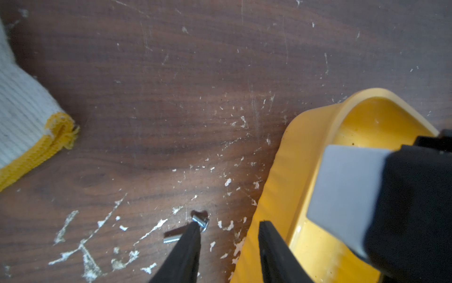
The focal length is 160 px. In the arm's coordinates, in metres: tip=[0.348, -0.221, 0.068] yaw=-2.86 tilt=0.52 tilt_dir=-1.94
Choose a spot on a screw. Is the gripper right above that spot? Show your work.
Screw: at (204, 225)
Where the gripper would land: (208, 193)
Offset right in the picture ≈ -0.004 m
Offset up in the picture ≈ -0.026 m
Picture right, in the arm's axes = (cos(yaw), sin(yaw)) = (cos(-2.86), sin(-2.86)) = (-0.961, -0.278)
Picture up, in the arm's axes = (-sin(yaw), cos(yaw)) = (0.278, -0.961)
Move = offset right × picture right + offset up × picture up = -0.004 × (-0.961, -0.278) + (-0.026) × (0.278, -0.961) = (-0.003, 0.026) m
New position = tip + move = (0.348, -0.221) + (-0.003, 0.026) = (0.345, -0.195) m
Distance to move = √((-0.003)² + 0.026²) = 0.026 m
Lined up (within 0.02 m)? 0.026 ≥ 0.02, so no
